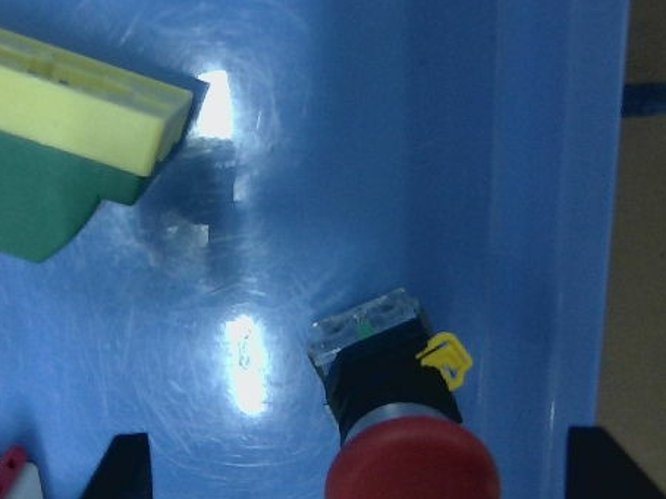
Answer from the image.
| the yellow-green flat block at pixel 3,110 in-plane end effector correction | left 2.9 inches, up 3.1 inches |
| gripper-frame offset to the tray at pixel 414,22 | right 0.7 inches, up 4.0 inches, forward 1.1 inches |
| the yellow-green flat block at pixel 3,110 distance from viewpoint | 5.5 inches |
